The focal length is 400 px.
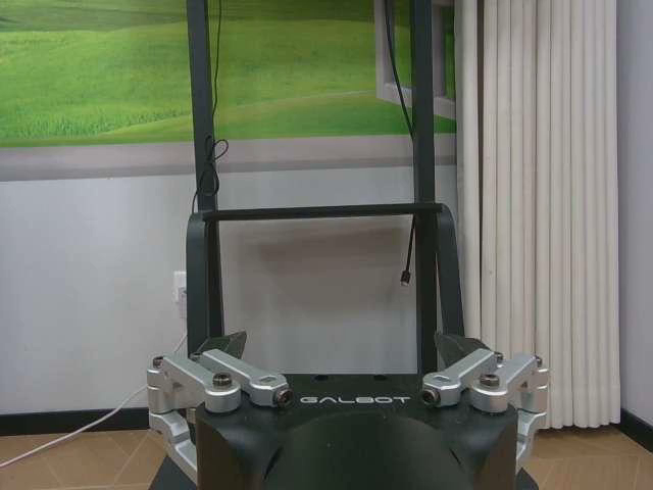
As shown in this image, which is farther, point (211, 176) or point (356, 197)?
point (356, 197)

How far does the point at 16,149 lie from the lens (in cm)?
102.4

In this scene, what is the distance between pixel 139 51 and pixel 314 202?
23.35 inches

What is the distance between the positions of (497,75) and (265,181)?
0.618m

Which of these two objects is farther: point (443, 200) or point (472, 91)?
point (443, 200)

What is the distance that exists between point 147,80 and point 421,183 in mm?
747

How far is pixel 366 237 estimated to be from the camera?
1080 mm

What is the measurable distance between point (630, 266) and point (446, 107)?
598 millimetres

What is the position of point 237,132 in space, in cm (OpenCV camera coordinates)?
(-22.1, -30.4, 104.4)

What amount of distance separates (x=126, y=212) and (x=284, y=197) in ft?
1.374

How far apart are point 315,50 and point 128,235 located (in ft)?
2.271

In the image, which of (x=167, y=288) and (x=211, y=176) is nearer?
(x=211, y=176)

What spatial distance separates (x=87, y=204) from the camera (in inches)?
41.09

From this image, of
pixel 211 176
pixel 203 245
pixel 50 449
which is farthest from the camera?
pixel 50 449

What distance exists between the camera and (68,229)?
1.047 m

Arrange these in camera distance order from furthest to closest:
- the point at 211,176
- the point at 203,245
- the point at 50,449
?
the point at 50,449 → the point at 211,176 → the point at 203,245

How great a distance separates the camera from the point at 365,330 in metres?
1.103

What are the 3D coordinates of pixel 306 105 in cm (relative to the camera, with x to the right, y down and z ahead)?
(-3.9, -37.4, 104.5)

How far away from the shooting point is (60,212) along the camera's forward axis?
1.043 meters

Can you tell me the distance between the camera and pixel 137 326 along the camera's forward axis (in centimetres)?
107.5

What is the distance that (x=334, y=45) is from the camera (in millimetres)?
1034

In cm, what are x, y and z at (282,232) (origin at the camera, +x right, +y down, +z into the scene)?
(-10.6, -4.3, 107.0)

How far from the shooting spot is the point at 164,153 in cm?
104.1
